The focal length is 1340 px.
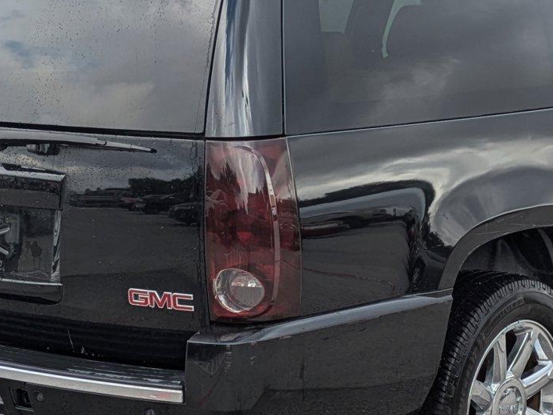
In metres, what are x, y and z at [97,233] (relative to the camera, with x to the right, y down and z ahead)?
(-0.44, 0.06, 3.36)

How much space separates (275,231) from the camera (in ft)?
10.5

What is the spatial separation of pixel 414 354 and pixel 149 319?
71cm

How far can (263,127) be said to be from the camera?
3.24 m

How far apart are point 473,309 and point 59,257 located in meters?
1.13

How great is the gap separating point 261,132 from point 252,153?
61mm

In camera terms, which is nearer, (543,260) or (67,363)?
(67,363)

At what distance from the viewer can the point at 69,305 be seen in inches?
135

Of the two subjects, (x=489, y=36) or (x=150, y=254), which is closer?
(x=150, y=254)

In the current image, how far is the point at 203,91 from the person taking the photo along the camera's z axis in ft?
10.7

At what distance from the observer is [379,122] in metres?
3.48

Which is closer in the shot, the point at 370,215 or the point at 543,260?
the point at 370,215

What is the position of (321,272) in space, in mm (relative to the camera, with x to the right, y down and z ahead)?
(111, 159, 3294)

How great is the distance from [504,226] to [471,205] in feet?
0.58

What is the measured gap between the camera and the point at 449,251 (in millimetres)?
3557

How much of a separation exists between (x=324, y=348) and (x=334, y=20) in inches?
33.1

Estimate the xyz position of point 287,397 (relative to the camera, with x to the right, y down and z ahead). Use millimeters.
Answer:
(27, 466, 3289)

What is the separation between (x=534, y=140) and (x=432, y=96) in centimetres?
42

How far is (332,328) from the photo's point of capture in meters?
3.32

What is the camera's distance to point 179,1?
3.39m

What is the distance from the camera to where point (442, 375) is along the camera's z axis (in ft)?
12.0
